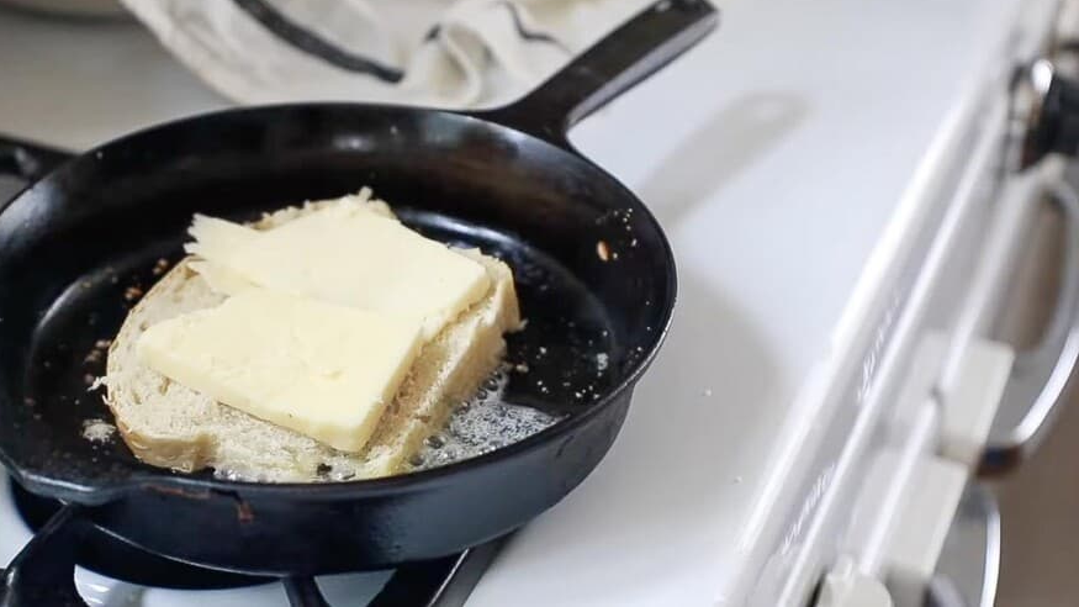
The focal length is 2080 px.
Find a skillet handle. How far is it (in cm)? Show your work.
Pixel: (609, 67)
Endpoints: (516, 127), (710, 4)
Size in the image = √((710 - 516)² + (127 - 4)²) = 230 px
True size ≈ 8.5 cm
Depth = focal length · true size / size in the image = 2080 · 8.5 / 230 = 76.9 cm
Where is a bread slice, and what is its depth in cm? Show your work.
Pixel: (281, 449)
Endpoints: (115, 411), (501, 358)
Size in the image = √((501 - 115)² + (411 - 358)²) = 390 px
True size ≈ 12.0 cm
Depth = focal length · true size / size in the image = 2080 · 12.0 / 390 = 64.0 cm
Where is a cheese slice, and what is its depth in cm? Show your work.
Pixel: (345, 264)
Endpoints: (186, 246), (490, 286)
Size in the image = √((490 - 186)² + (286 - 246)²) = 307 px
True size ≈ 10.2 cm
Depth = focal length · true size / size in the image = 2080 · 10.2 / 307 = 69.1 cm
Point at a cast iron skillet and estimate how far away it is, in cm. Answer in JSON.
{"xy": [276, 167], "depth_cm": 77.7}
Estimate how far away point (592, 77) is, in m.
0.764
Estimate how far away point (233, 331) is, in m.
0.658
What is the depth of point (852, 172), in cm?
79.4
